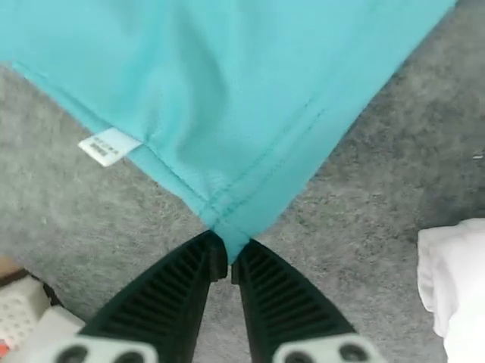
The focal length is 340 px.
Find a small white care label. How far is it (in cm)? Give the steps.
Pixel: (110, 147)
Edges: (101, 131), (119, 159)
Size in the image = √((119 - 101)² + (159 - 131)²) = 33 px
True size ≈ 1.5 cm
Distance = focal length × true size / size in the image = 340 × 1.5 / 33 = 15.5 cm
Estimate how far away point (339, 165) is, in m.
0.157
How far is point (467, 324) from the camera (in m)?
0.149
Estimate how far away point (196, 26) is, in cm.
12.8
